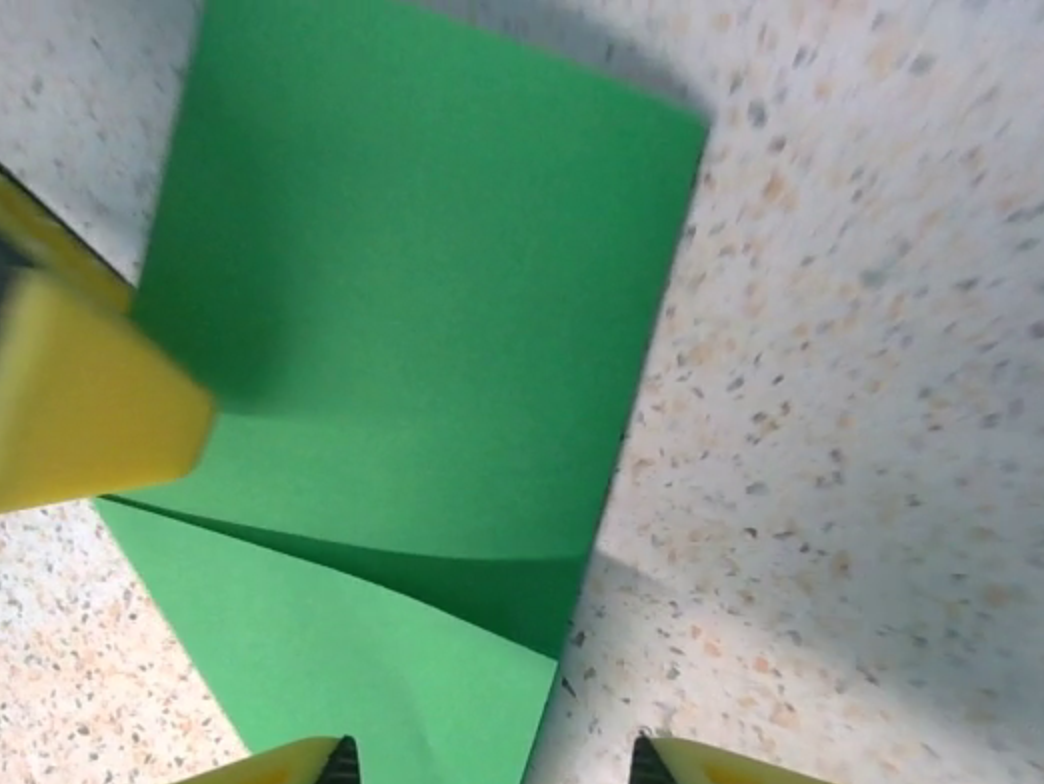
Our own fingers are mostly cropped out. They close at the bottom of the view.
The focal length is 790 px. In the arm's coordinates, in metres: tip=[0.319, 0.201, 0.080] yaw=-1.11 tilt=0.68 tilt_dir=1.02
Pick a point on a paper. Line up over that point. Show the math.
Paper: at (423, 399)
Where the gripper would land: (630, 692)
Error right in the image ≈ -0.034 m
Error up in the image ≈ 0.058 m
Image right, in the arm's axes = (cos(yaw), sin(yaw)) = (cos(-1.11), sin(-1.11)) = (0.445, -0.896)
Image up, in the arm's axes = (-sin(yaw), cos(yaw)) = (0.896, 0.445)
Move = error right * image right + error up * image up = -0.034 * (0.445, -0.896) + 0.058 * (0.896, 0.445) = (0.037, 0.056) m
New position = tip + move = (0.319, 0.201) + (0.037, 0.056) = (0.356, 0.257) m
Distance to move = sqrt(0.037^2 + 0.056^2) = 0.067 m
Lined up to begin with (within 0.02 m)? 0.067 >= 0.02, so no
